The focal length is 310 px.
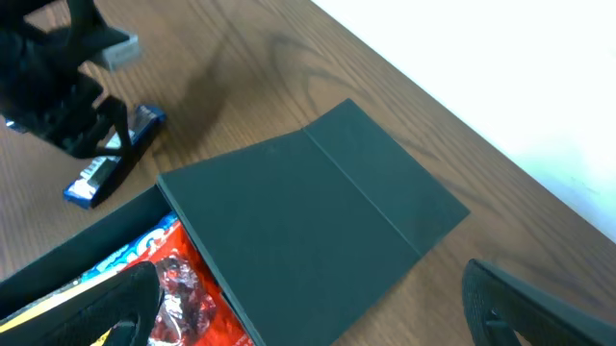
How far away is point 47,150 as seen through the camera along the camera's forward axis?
1.303 ft

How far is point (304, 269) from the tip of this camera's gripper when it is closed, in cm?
18.3

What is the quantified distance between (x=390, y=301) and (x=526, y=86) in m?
0.269

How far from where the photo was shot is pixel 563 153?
0.337 meters

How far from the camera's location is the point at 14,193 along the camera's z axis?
1.222ft

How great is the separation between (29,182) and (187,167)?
240mm

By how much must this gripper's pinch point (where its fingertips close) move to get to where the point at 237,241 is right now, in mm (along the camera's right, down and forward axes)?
(-58, 25, 172)

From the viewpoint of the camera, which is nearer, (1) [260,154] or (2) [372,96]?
(1) [260,154]

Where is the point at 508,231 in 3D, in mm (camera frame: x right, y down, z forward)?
(216, 63, 328)

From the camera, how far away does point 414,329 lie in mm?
293

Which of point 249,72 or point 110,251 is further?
point 249,72

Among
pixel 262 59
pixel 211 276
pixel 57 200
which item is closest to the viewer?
pixel 211 276

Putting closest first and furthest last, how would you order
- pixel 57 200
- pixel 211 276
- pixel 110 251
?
pixel 211 276 < pixel 110 251 < pixel 57 200

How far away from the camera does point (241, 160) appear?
325 mm

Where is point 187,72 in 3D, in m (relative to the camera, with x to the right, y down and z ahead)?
(-0.168, -0.141, 0.444)

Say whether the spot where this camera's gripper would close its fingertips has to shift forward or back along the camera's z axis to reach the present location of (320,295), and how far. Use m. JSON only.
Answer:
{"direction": "forward", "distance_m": 0.165}

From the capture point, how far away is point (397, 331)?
0.960ft

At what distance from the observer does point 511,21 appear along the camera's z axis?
0.310 meters

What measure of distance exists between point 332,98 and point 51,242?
0.371 meters

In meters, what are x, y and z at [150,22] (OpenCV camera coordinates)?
(-0.246, -0.238, 0.493)

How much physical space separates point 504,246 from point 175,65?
47.6 centimetres

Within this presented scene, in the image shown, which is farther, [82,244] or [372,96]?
[372,96]

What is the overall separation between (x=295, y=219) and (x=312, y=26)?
12.57 inches

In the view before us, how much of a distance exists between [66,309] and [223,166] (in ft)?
0.823

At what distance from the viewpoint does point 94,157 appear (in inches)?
11.84

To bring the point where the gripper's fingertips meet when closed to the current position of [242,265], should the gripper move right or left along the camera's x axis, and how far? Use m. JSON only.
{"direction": "left", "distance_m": 0.051}

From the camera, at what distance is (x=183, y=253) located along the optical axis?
27.4cm
